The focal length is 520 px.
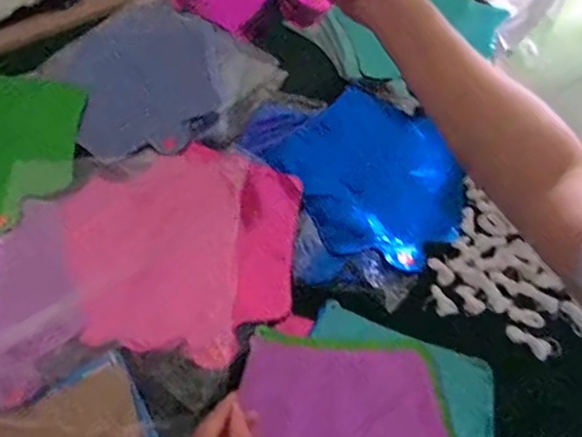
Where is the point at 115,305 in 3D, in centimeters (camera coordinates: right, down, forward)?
(-17.7, 8.8, 53.6)

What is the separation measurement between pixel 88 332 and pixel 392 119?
429 millimetres

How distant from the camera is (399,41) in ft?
1.56

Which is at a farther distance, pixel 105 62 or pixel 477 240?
pixel 105 62

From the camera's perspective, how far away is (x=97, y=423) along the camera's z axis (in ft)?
1.50

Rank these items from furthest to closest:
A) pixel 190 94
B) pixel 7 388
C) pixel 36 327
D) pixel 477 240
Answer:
pixel 190 94
pixel 477 240
pixel 36 327
pixel 7 388

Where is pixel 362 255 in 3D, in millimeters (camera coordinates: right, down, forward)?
(76, 38, 544)

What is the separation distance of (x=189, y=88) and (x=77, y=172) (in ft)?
0.57

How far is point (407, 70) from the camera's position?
1.574ft

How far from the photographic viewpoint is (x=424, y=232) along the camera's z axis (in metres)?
0.57

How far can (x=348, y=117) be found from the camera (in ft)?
2.20

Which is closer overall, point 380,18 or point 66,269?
point 380,18

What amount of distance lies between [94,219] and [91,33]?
0.989 feet

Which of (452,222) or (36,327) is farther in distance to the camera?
(452,222)

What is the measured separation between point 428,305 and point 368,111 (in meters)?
0.27

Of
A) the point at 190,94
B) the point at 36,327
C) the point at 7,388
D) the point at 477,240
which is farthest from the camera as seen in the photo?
the point at 190,94

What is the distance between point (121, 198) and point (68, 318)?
147 millimetres

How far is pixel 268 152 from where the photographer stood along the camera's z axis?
63.5 cm

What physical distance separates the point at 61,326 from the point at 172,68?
1.176 feet

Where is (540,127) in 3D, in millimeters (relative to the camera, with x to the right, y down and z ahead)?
(204, -74, 417)

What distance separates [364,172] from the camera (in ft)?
2.03

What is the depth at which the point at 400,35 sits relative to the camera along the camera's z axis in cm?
47.6

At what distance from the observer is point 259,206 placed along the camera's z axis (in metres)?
0.57
